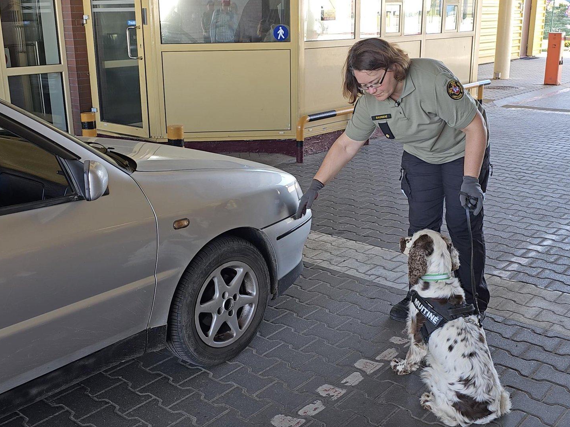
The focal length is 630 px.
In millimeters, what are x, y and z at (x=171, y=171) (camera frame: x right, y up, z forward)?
(-631, 234, 3509)

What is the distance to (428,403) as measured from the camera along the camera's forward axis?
3.34 metres

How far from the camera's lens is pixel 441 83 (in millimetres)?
3631

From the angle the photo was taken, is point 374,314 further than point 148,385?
Yes

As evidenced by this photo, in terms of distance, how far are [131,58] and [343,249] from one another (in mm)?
4716

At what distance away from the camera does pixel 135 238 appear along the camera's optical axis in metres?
3.07

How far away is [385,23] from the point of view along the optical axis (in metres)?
10.3

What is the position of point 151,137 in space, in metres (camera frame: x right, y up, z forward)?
(-1.88, 1.07, 8.90)

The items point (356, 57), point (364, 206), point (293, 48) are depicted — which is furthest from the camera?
point (293, 48)

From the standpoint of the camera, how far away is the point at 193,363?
3695 millimetres

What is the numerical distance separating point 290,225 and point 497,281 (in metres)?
1.99

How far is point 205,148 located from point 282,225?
17.8 ft

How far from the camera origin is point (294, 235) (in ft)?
13.5

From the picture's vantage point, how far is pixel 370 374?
3726mm

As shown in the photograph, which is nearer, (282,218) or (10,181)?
(10,181)

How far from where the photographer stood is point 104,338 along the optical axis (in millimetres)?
3134

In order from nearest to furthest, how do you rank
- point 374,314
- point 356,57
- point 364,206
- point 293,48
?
point 356,57 < point 374,314 < point 364,206 < point 293,48

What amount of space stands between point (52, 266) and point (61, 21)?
24.9 ft

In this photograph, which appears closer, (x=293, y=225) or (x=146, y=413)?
(x=146, y=413)

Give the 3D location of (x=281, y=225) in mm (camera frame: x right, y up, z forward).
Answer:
(-23, -75, 3979)

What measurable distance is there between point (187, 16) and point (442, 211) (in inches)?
215

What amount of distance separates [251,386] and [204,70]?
233 inches

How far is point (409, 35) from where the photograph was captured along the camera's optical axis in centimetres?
1095
